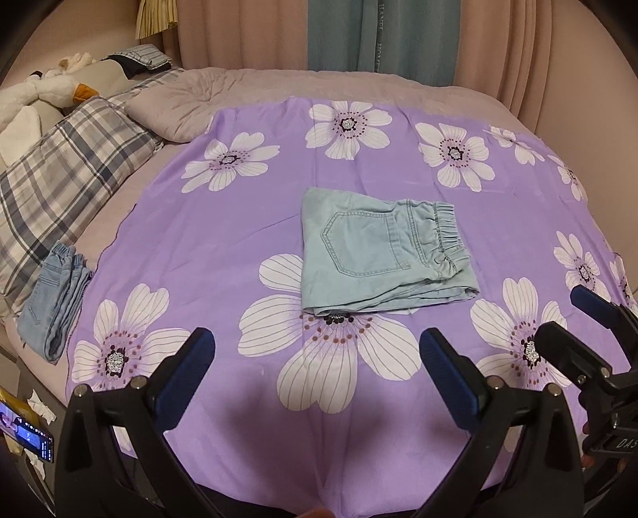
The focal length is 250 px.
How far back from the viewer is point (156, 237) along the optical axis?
375mm

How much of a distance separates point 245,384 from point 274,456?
0.283ft

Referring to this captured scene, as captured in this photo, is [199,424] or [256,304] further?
[256,304]

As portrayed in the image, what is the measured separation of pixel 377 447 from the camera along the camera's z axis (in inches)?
7.37

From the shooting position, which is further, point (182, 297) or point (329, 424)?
point (182, 297)

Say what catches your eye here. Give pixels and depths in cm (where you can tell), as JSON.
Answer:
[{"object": "pale blue pants", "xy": [379, 255], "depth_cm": 32.3}, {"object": "plaid pillow", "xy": [67, 179]}, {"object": "purple flowered sheet", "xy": [223, 247], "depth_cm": 36.0}]

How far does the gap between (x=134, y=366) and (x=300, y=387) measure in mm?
219

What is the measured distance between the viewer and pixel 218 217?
1.334ft

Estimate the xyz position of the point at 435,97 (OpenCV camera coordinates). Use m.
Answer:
(0.510, -0.718, 0.815)

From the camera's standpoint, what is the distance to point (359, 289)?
0.291 metres

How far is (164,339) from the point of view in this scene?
0.258 m

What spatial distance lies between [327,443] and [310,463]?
2.8 cm

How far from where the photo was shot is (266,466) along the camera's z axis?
0.174 m

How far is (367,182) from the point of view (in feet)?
1.528

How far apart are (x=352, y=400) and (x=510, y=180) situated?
2.146 ft

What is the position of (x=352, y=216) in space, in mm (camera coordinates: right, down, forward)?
(47, -65, 352)

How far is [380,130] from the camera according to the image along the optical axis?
0.553 meters
